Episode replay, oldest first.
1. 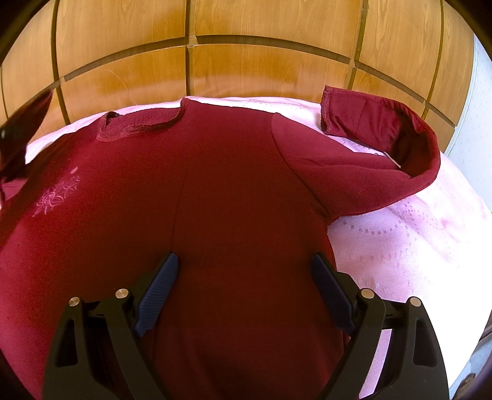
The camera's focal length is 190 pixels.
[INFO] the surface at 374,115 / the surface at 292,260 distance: 254 mm
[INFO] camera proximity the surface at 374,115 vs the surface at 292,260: the surface at 292,260
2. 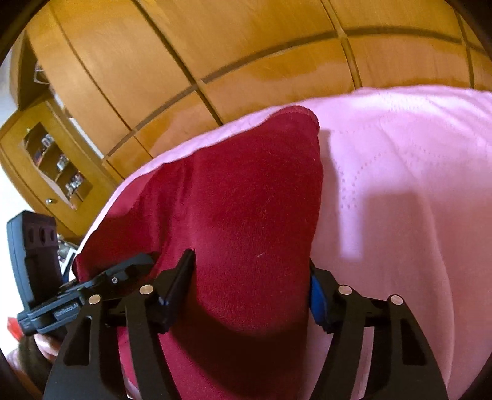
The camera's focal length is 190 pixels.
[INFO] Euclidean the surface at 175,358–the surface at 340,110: 351 mm
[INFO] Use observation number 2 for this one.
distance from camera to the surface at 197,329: 78 mm
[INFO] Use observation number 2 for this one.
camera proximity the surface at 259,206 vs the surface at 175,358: the surface at 175,358
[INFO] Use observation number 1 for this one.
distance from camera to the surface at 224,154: 187 mm
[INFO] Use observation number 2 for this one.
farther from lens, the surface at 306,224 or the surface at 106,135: the surface at 106,135
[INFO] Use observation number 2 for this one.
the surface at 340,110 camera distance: 255 mm
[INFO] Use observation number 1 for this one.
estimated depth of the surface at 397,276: 124 mm
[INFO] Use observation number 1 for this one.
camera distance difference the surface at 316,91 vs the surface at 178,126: 161 mm
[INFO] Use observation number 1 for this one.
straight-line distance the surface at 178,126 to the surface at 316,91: 351 mm
